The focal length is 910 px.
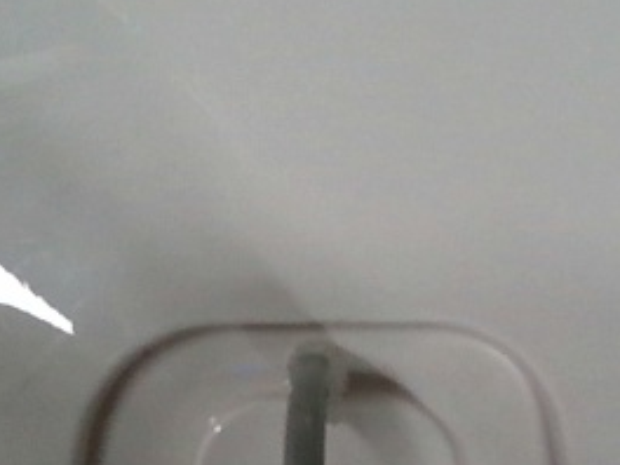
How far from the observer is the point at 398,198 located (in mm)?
167

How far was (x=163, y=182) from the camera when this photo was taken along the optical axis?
0.168 metres

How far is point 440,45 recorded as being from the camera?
16.8 cm

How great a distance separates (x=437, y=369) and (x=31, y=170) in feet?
0.267

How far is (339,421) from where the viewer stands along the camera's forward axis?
16.6cm

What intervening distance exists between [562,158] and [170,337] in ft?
0.257

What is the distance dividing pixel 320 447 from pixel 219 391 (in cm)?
2.4

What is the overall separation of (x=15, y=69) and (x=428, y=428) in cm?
9.8

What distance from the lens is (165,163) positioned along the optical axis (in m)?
0.169

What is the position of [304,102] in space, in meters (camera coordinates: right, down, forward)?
(-0.001, -0.023, 0.168)

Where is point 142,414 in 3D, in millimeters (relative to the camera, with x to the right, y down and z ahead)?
(-31, 34, 168)

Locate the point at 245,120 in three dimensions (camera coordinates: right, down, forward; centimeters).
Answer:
(-1.1, -1.9, 16.9)

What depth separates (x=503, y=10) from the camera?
6.64 inches

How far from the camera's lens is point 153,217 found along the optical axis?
6.62 inches

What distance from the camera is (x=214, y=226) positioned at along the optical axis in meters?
0.168

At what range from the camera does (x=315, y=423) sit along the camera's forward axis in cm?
15.5

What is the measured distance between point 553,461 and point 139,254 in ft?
0.278

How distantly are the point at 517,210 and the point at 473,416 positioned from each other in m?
0.039
